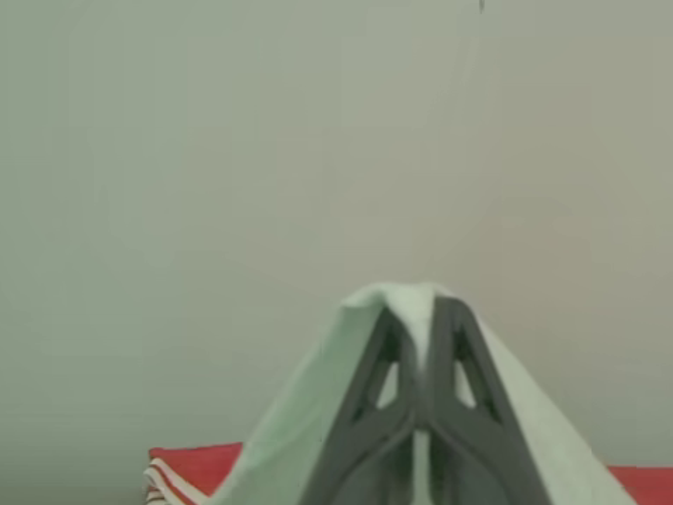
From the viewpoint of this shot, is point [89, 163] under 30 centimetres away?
no
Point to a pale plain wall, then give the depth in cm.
[412, 48], 40 centimetres
